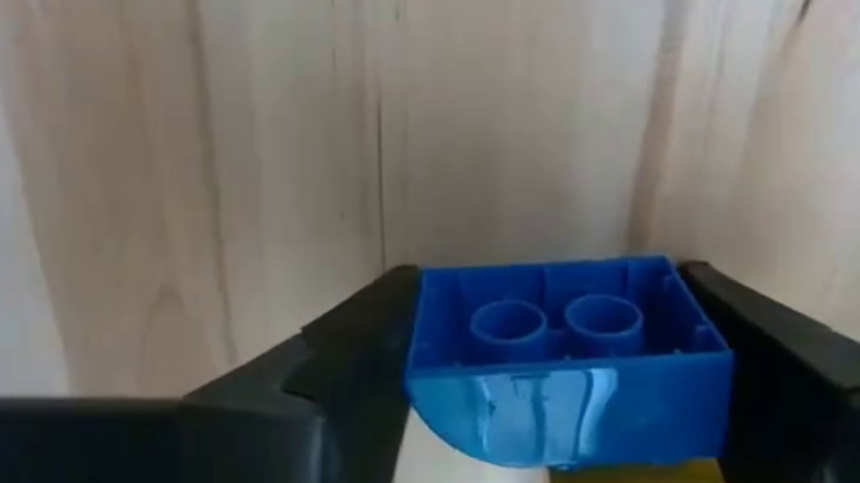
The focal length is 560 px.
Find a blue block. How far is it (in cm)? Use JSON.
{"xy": [606, 395], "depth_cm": 7.0}
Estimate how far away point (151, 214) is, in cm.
9.4
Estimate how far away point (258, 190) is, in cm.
9.3
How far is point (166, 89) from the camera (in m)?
0.087
